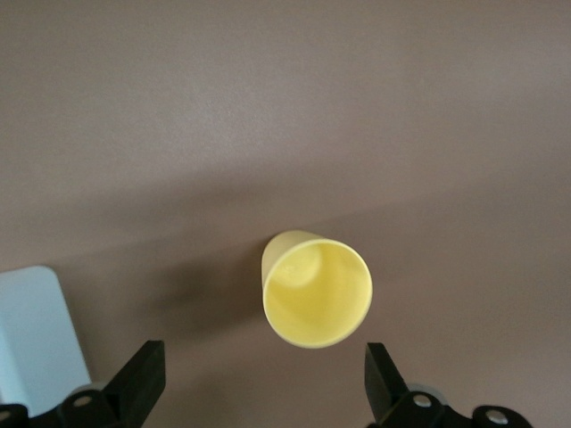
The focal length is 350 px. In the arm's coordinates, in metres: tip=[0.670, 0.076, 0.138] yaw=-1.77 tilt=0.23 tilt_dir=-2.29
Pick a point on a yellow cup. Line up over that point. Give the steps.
Yellow cup: pixel (316, 290)
Where the gripper would land: (242, 254)
Error right in the image ≈ 0.063 m
Error up in the image ≈ -0.032 m
Image right, in the arm's axes = (cos(yaw), sin(yaw)) = (cos(-1.77), sin(-1.77)) = (-0.198, -0.980)
Image up, in the arm's axes = (-sin(yaw), cos(yaw)) = (0.980, -0.198)
Move = error right × image right + error up × image up = 0.063 × (-0.198, -0.980) + (-0.032) × (0.980, -0.198) = (-0.044, -0.055) m
Target = tip + move = (0.670, 0.076) + (-0.044, -0.055) = (0.626, 0.021) m
Length of the move = √((-0.044)² + (-0.055)²) = 0.070 m
Already lined up (within 0.02 m)? 0.070 ≥ 0.02, so no
